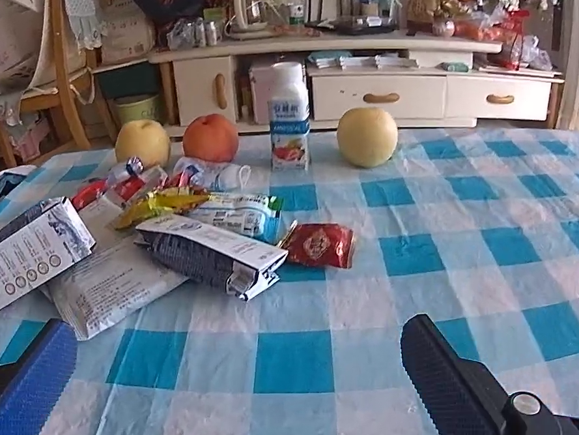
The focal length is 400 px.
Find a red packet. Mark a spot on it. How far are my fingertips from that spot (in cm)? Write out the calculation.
Where the fingertips would meet: pixel (244, 320), depth ≈ 12.9 cm
Red packet: pixel (317, 243), depth ≈ 35.3 cm
Forward = object depth - fingertip depth = 35.3 - 12.9 = 22.4 cm
Right of the fingertips ≈ 6.7 cm
Down from the fingertips ≈ -0.6 cm
Total distance = sqrt(forward^2 + right^2 + down^2) = sqrt(22.4^2 + 6.7^2 + (-0.6)^2) = 23.4 cm
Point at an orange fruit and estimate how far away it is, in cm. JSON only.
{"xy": [210, 139], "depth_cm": 53.1}
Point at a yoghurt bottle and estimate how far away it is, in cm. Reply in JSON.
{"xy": [288, 124], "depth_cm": 49.1}
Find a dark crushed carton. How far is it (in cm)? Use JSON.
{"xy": [212, 255], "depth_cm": 32.3}
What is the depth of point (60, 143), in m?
2.07
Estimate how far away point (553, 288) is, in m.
0.28
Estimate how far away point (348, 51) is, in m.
1.50
